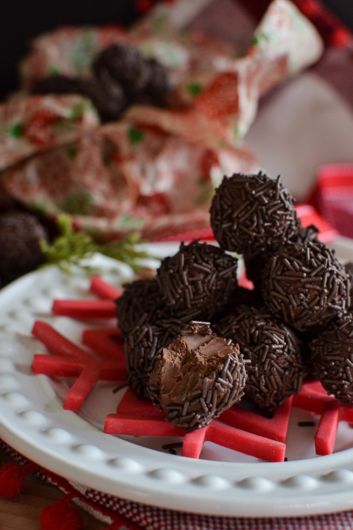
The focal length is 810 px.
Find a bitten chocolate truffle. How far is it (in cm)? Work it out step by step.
Location: (197, 378)
Endpoints: (170, 420), (223, 338)
Apparent size = sqrt((223 - 170)^2 + (420 - 338)^2) = 98 px
Actual size ≈ 3.0 cm
Depth = focal length * actual size / apparent size = 810 * 3.0 / 98 = 24.8 cm
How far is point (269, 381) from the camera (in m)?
0.27
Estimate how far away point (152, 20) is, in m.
0.55
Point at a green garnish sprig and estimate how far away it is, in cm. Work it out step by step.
Location: (87, 247)
Endpoints: (40, 244), (155, 258)
Apparent size = sqrt((155 - 40)^2 + (258 - 244)^2) = 116 px
Actual size ≈ 5.4 cm
Depth = focal length * actual size / apparent size = 810 * 5.4 / 116 = 37.7 cm
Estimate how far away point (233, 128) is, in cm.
44.4
